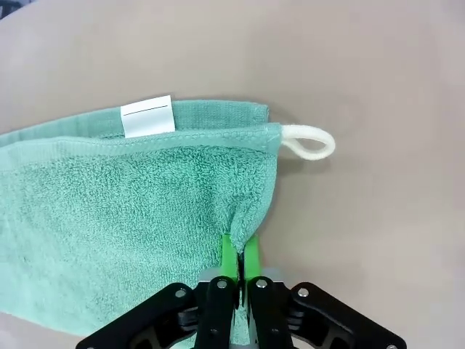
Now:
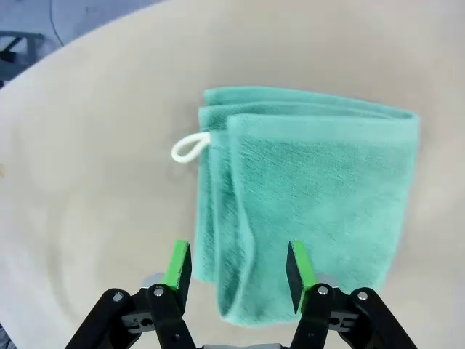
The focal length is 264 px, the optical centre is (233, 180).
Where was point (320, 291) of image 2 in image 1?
on the gripper
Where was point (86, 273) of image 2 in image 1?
out of view
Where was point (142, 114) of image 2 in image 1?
out of view
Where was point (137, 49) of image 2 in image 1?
out of view
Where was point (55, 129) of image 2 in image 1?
out of view
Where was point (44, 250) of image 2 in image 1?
out of view
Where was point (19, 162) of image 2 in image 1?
out of view
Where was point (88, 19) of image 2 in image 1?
out of view
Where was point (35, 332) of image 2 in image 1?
out of view
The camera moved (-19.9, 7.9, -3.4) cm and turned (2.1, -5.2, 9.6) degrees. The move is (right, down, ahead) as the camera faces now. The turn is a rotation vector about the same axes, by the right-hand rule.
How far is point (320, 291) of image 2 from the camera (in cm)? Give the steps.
Same point in image 1: it moves with the camera, so can't triangulate
Estimated depth ≈ 9.5 cm
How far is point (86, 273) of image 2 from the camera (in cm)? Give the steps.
Same point in image 1: out of view, so can't triangulate
Estimated depth ≈ 26.5 cm
